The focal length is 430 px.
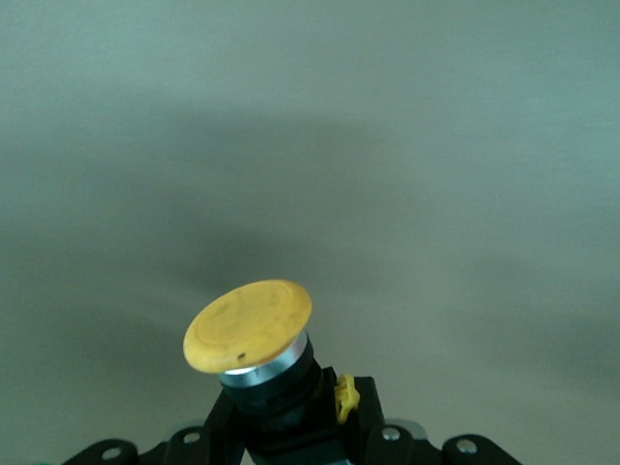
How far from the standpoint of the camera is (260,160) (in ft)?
1.008

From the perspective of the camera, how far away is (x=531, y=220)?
0.277m

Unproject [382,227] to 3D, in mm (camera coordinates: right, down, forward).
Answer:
(51, -3, 300)

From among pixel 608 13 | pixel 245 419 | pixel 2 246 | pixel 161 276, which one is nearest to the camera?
pixel 245 419

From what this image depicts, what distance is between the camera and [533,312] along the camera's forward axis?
0.292 meters

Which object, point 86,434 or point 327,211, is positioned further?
point 86,434

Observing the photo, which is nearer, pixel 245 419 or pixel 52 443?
pixel 245 419

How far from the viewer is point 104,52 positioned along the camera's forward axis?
31.2cm

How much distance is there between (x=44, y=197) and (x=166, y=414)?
21.5cm

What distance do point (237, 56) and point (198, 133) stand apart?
0.200 feet

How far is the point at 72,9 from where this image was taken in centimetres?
30.9

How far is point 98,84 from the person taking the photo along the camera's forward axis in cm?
31.9

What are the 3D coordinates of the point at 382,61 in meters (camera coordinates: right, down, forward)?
(0.046, -0.110, 0.273)

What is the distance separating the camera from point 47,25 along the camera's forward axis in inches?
12.43

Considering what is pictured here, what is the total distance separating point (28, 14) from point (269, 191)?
0.214 metres

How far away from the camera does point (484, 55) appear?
0.849ft

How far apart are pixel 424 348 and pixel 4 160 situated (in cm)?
36.3

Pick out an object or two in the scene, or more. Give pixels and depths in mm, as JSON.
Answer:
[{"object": "button", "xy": [249, 332], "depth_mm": 122}]
